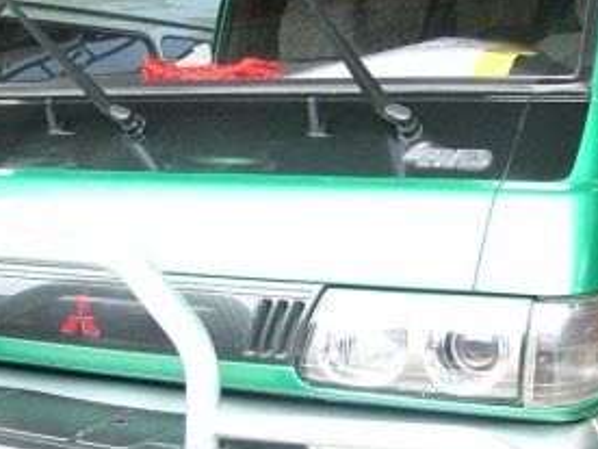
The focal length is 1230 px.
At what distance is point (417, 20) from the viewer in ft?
9.36

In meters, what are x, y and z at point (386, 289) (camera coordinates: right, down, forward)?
(0.16, 0.11, 2.16)

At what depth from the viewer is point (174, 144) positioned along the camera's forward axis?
261cm

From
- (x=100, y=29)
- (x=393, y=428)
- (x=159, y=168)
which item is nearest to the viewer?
(x=393, y=428)

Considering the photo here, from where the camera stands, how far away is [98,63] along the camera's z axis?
333 cm

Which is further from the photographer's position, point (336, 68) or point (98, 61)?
point (98, 61)

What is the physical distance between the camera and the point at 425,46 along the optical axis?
8.97 ft

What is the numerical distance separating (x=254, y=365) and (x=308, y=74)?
76cm

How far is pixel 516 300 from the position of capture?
2.08 meters

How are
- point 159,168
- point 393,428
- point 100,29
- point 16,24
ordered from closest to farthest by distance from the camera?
point 393,428
point 159,168
point 16,24
point 100,29

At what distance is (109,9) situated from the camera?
17.2ft

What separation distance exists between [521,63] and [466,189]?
1.56 ft

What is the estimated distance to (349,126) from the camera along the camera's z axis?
96.6 inches

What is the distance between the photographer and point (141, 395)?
2.43m

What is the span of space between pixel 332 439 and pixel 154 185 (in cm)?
69

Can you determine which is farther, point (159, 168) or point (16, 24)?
point (16, 24)

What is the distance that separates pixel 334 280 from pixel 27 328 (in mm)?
707

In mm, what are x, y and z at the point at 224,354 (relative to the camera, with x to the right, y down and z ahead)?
(-137, 240, 2275)

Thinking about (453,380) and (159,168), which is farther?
(159,168)

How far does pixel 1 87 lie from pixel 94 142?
0.51m

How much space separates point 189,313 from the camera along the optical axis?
2.12 meters

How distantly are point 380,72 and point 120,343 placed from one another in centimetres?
80

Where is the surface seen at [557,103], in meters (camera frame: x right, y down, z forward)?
(0.50, -0.23, 2.34)
